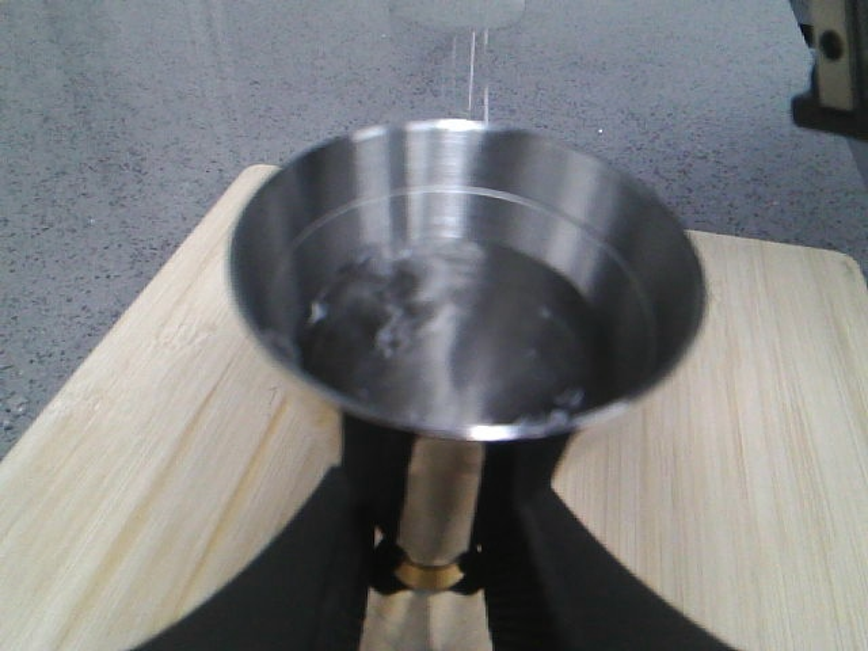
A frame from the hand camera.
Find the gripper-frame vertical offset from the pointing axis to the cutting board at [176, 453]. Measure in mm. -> 43 millimetres down
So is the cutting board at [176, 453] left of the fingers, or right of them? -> left
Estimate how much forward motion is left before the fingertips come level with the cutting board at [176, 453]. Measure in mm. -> around 77 millimetres
